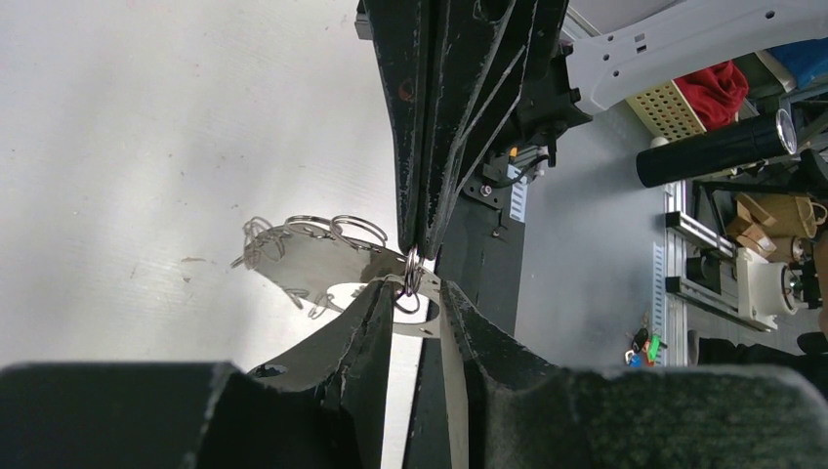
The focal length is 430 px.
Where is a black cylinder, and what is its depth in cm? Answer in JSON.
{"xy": [757, 139], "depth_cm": 61.9}
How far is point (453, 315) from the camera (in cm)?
10.9
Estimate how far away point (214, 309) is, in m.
0.342
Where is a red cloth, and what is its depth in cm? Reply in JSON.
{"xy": [714, 87], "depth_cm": 78.1}
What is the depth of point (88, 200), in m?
0.305
